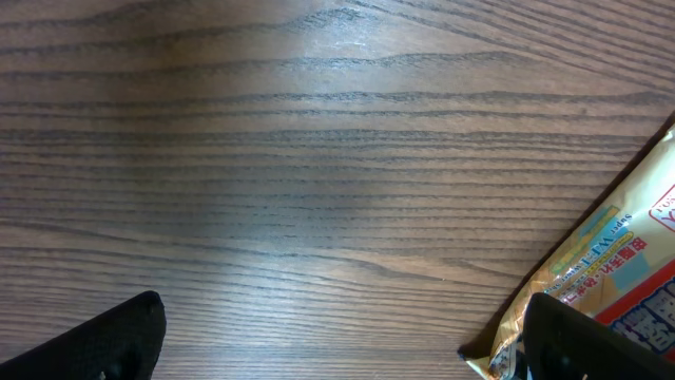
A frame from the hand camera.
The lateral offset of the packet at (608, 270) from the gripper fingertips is 18cm right.
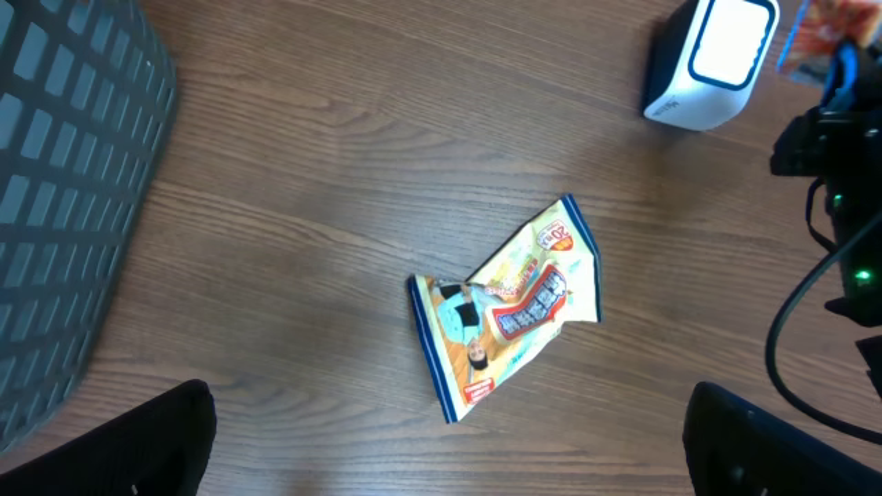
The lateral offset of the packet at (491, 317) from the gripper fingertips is 4cm right.
